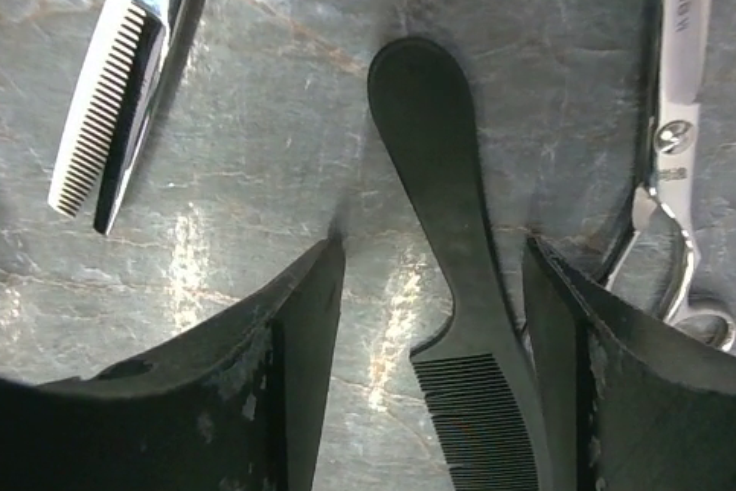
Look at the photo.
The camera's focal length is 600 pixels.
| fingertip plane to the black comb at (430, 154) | 1.0 cm |
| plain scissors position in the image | (686, 32) |
